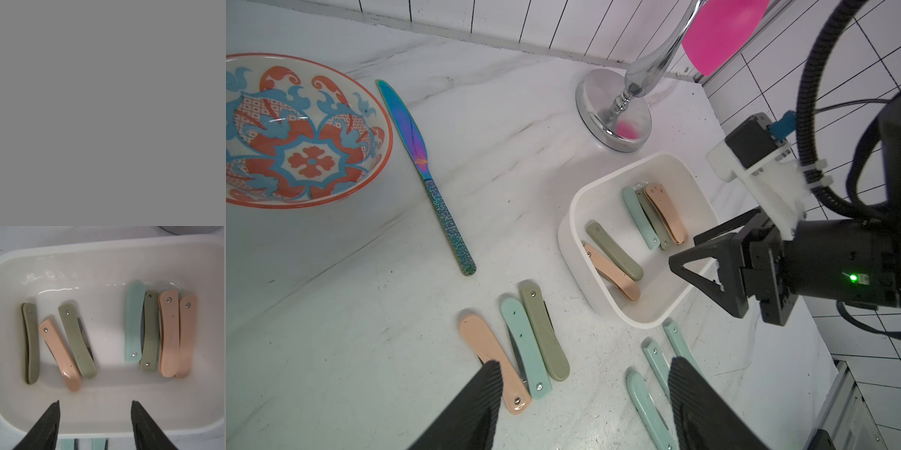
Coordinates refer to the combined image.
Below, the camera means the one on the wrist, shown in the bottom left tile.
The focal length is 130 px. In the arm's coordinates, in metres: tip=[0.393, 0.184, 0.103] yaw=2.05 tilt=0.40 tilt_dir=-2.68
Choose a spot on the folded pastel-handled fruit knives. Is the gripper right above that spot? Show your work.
Folded pastel-handled fruit knives: pixel (60, 354)
Going straight down, the gripper lands at: (95, 374)
Error right in the image ~ -0.049 m
Error up in the image ~ 0.025 m
Image right, in the arm's axes = (cos(yaw), sin(yaw)) = (cos(2.05), sin(2.05)) = (-0.461, 0.887)
Image up, in the arm's axes = (-sin(yaw), cos(yaw)) = (-0.887, -0.461)
Move = error right * image right + error up * image up = -0.049 * (-0.461, 0.887) + 0.025 * (-0.887, -0.461) = (0.000, -0.055) m
Target = tip + move = (0.393, 0.184) + (0.000, -0.055) = (0.393, 0.129) m
Distance to move = sqrt(0.000**2 + (-0.055)**2) = 0.055 m
Lined up (within 0.02 m)? 0.055 >= 0.02, so no
